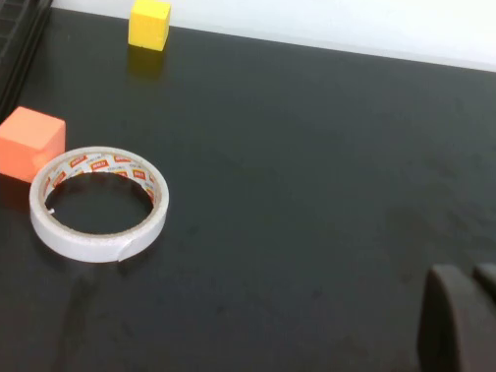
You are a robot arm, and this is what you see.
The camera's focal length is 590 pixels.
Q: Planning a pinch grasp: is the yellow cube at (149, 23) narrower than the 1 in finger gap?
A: No.
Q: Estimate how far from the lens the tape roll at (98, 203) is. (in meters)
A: Approx. 0.433 m.
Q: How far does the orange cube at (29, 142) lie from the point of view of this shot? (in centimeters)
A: Approx. 41.8 cm.
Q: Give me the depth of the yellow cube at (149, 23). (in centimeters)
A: Approx. 58.4 cm.
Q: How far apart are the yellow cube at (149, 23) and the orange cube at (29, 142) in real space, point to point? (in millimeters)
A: Approx. 212 mm.
